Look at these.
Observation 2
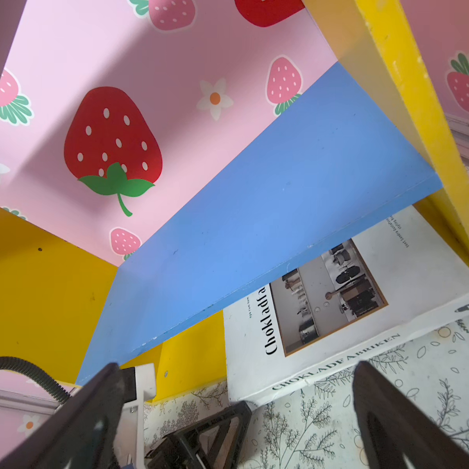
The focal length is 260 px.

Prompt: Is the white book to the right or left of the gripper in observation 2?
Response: Right.

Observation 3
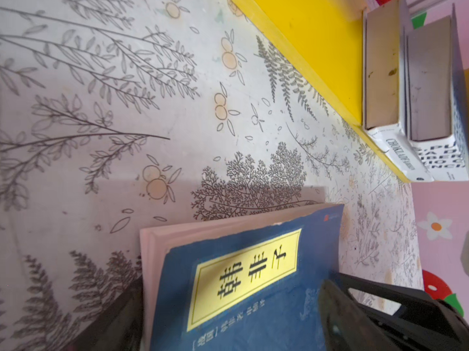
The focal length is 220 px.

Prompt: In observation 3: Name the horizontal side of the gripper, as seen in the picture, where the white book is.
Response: Right.

